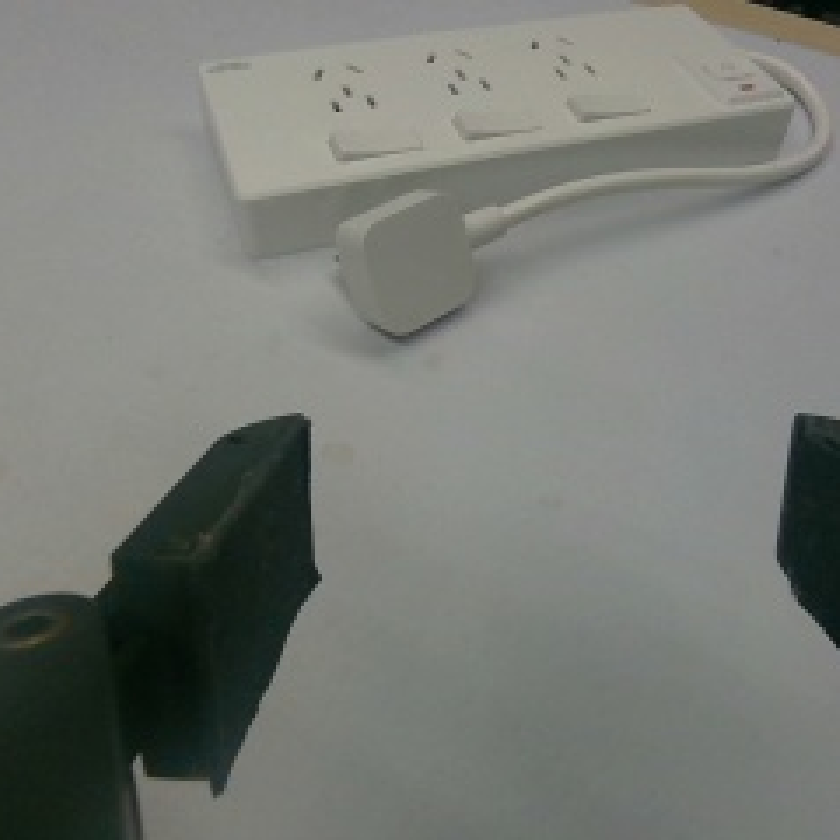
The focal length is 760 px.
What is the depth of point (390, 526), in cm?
19.4
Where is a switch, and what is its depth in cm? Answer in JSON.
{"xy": [358, 145], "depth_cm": 25.1}
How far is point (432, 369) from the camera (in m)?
0.228
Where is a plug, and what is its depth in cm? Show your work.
Location: (411, 271)
Edge pixels: (349, 289), (468, 238)
Span in pixels = sqrt((468 - 349)^2 + (289 - 238)^2) = 129 px
True span ≈ 3.9 cm
Depth = focal length * true span / span in pixels = 760 * 3.9 / 129 = 23.0 cm
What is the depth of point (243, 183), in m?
0.240
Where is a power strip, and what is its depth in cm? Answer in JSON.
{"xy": [481, 113], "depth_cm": 26.7}
